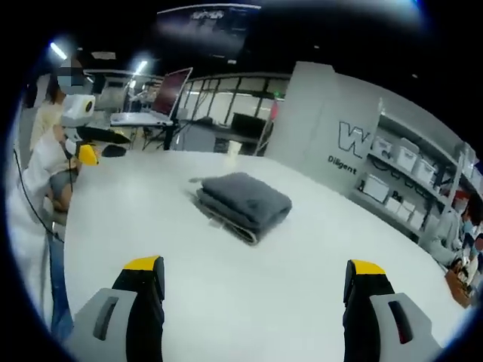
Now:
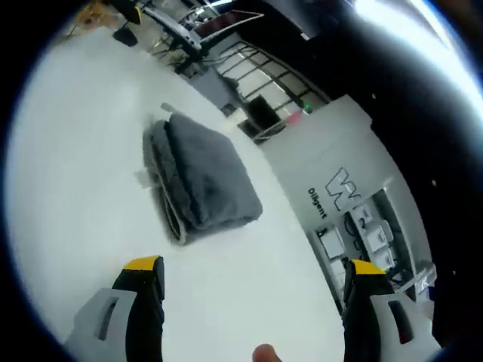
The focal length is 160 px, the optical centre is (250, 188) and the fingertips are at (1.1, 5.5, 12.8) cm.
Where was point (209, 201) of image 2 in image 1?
[256, 211]
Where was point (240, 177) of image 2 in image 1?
[264, 189]
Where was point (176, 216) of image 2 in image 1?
[245, 230]
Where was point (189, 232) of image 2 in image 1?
[256, 234]
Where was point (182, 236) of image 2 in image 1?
[253, 238]
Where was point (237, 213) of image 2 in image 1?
[276, 209]
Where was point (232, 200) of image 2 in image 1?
[269, 204]
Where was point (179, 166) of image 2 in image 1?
[229, 205]
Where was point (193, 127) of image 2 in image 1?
[220, 180]
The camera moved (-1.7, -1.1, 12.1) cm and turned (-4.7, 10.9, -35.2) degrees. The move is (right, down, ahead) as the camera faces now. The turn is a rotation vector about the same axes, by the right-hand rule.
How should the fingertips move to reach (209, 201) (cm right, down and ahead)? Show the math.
Same point in image 1: (256, 211)
Lens distortion: small
Corrected for the turn = (256, 211) rotated by (4.7, -10.9, 35.2) degrees = (217, 189)
Parallax in y = 189 - 201 = -12 px
Pixels from centre = 189 - 188 = 1 px
Depth = (focal length · move down - pixels from centre · move ahead) / parallax = (160 · (-1.1) - 1 · 12.1) / (-12) = (-176 - 12.1) / (-12) = -188.1 / (-12) = 15.7 cm
Right of the camera ≈ -4.2 cm
Down from the camera ≈ 1.3 cm
Offset = (right, down, depth) - fingertips = (-4.2, 1.3, 15.7) - (1.1, 5.5, 12.8) = (-5.3, -4.2, 2.9) cm
Would the fingertips close on that exact spot? no
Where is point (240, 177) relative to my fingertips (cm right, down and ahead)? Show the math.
Same point in image 1: (264, 189)
Lens distortion: small
Corrected for the turn = (264, 189) rotated by (4.7, -10.9, 35.2) degrees = (236, 175)
Parallax in x = 236 - 240 = -4 px, too small to triangulate
Depth ≈ 25.2 cm
Right of the camera = (x - centre x) · depth / focal length = (240 - 250) · 25.2 / 160 = -1.6 cm
Down from the camera = (y - centre y) · depth / focal length = (177 - 188) · 25.2 / 160 = -1.7 cm
Offset = (right, down, depth) - fingertips = (-1.6, -1.7, 25.2) - (1.1, 5.5, 12.8) = (-2.7, -7.2, 12.4) cm
Would the fingertips close on that exact spot? no
